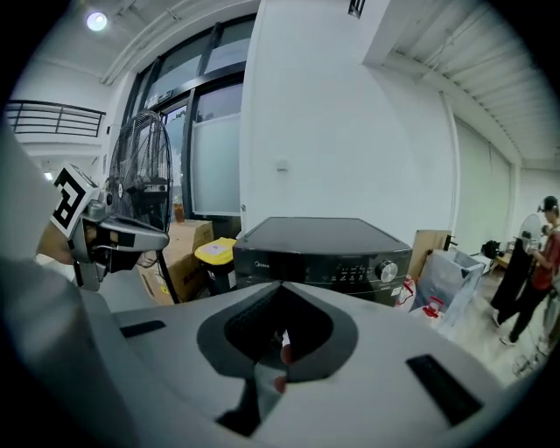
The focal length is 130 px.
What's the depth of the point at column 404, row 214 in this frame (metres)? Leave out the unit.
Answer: 1.005
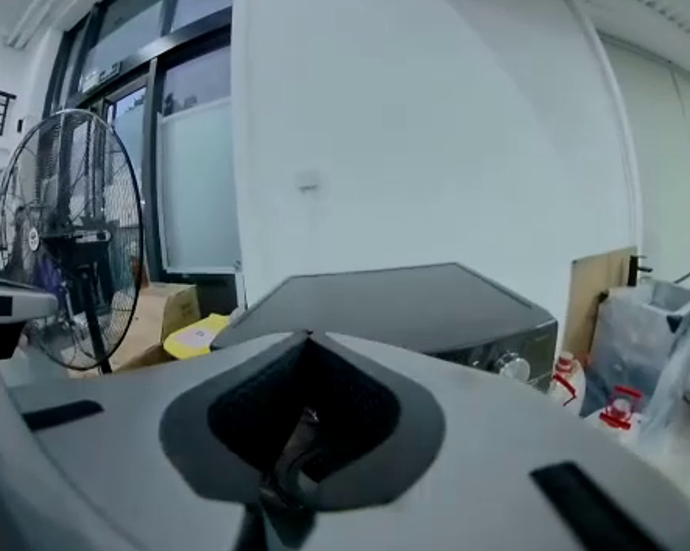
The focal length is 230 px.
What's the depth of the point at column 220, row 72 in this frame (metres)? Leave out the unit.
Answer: 1.208
